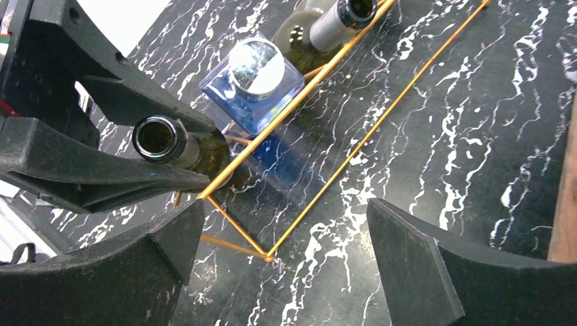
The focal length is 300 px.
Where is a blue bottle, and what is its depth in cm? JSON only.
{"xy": [255, 81], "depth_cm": 17.9}
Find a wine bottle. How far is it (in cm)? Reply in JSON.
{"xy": [325, 22], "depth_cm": 23.7}
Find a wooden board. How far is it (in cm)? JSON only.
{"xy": [563, 238], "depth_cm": 30.3}
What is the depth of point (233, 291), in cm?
38.8
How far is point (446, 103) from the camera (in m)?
0.408
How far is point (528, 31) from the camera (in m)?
0.416
